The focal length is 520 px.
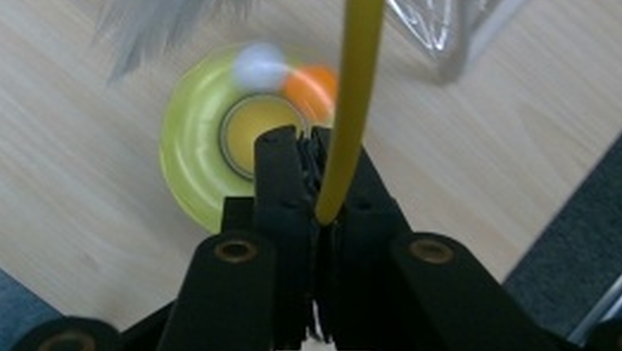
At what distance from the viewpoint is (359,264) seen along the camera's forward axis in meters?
0.082

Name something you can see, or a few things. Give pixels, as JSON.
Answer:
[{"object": "orange ball", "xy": [307, 91]}, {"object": "white ball", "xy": [259, 67]}, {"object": "thin yellow rod", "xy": [362, 20]}]

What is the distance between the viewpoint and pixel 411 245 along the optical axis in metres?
0.076

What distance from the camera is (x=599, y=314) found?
3.576 feet

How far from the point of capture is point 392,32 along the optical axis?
0.289 m

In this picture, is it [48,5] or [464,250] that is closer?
[464,250]

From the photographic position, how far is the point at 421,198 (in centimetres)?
30.5

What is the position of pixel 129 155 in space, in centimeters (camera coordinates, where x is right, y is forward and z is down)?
(-9.9, 27.4, -1.1)

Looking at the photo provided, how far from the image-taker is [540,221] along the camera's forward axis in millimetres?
319

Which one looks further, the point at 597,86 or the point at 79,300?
the point at 597,86

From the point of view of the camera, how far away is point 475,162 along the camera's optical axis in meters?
0.308

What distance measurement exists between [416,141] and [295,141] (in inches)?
7.37

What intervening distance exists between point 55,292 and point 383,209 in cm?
25.5

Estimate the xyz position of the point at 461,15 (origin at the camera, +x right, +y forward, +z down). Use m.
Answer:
(0.084, 0.293, -0.090)

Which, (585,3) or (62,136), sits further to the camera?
(585,3)

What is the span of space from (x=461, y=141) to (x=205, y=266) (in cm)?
25.7

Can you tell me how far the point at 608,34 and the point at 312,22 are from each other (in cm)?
17.4

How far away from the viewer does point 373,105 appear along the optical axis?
29.3 centimetres
